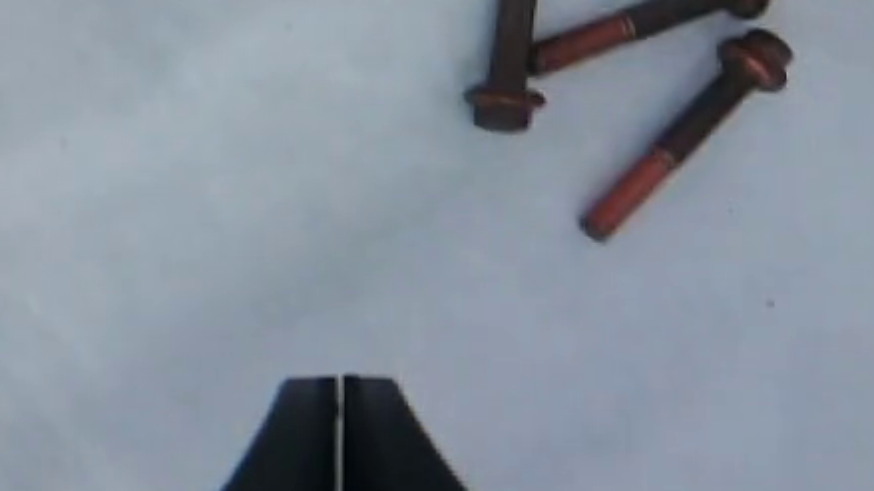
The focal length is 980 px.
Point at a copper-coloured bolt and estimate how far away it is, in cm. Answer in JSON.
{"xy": [755, 60], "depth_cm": 28.6}
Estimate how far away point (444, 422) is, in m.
0.276
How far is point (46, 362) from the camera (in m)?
0.247
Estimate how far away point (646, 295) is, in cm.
29.3
